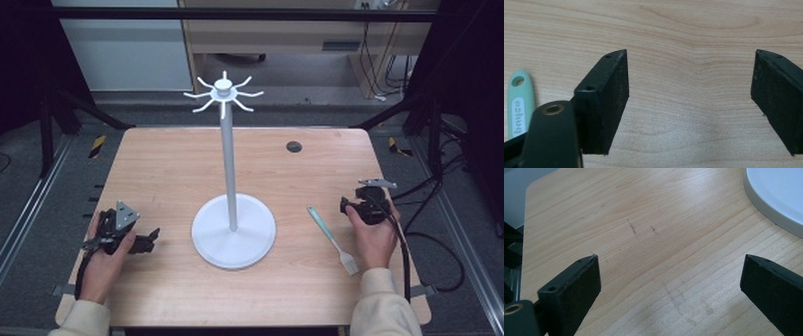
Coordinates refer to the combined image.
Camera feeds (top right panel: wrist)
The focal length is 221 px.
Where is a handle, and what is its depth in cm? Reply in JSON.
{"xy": [520, 105], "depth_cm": 13.5}
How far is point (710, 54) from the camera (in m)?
0.167
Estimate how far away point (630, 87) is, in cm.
15.2
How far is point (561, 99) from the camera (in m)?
0.145
